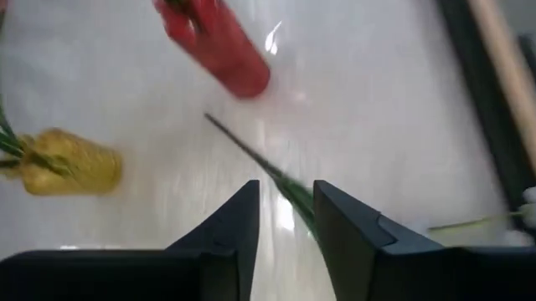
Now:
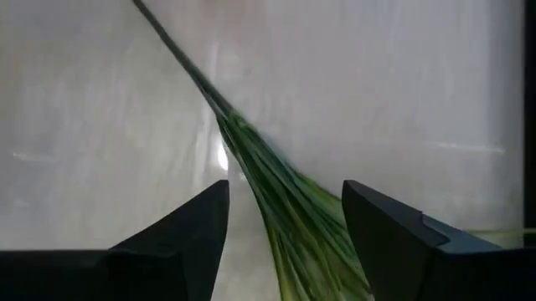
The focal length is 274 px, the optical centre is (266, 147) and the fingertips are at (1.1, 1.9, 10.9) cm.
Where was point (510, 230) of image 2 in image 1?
[492, 218]
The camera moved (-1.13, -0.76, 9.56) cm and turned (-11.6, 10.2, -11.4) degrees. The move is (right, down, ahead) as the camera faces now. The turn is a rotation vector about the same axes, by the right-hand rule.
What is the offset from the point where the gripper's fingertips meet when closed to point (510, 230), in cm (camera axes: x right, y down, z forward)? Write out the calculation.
Match in image 1: (492, 218)
Lens distortion: small
Without the rotation = (492, 218) rotated by (11.6, -10.2, 11.4) degrees = (403, 189)
Shift in x = 403 − 510 = -107 px
Pixels from centre = 403 − 266 = 137 px
Depth = (focal length × move right − pixels from centre × move ahead) / shift = (274 × (-1.13) − 137 × 9.56) / (-107) = (-309.62 − 1309.72) / (-107) = -1619.34 / (-107) = 15.1 cm
Right of the camera ≈ 13.7 cm
Down from the camera ≈ 4.6 cm
From the fingertips = (right, down, depth) − fingertips = (13.7, 4.6, 15.1) − (1.1, 1.9, 10.9) = (12.6, 2.7, 4.2) cm
Between the fingers? no
